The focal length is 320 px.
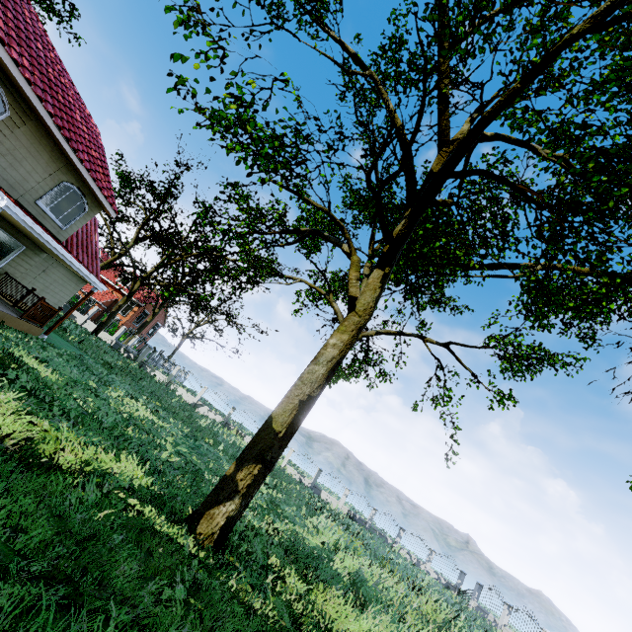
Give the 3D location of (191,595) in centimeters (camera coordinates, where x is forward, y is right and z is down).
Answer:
(411, -163, 364)

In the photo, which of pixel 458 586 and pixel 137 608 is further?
pixel 458 586

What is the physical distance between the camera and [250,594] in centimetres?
493

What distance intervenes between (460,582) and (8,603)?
36.3m

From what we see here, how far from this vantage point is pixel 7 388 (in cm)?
599

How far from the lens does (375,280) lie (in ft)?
29.7

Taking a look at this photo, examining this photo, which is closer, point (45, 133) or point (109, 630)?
point (109, 630)

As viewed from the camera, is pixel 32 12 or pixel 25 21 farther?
pixel 32 12

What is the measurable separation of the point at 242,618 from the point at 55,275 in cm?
1914

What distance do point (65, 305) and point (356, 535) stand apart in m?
31.4

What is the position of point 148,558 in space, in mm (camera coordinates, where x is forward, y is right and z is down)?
(4035, -2137, 3096)

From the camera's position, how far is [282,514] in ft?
40.7

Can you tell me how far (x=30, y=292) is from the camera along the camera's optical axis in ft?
43.2

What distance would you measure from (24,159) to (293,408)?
13.3 metres

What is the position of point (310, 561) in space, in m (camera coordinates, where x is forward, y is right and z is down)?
(8.99, -0.15, 6.98)

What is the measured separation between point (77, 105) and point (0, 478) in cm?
1673

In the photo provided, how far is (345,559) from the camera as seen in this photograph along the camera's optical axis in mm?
11688

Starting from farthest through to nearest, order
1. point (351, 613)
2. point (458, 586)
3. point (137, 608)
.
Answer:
point (458, 586), point (351, 613), point (137, 608)

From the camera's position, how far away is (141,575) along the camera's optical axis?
3859 millimetres

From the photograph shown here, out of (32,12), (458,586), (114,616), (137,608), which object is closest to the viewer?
(114,616)

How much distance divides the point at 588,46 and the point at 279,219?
13.0 metres

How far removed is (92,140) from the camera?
584 inches

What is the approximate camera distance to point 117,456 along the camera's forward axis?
674cm
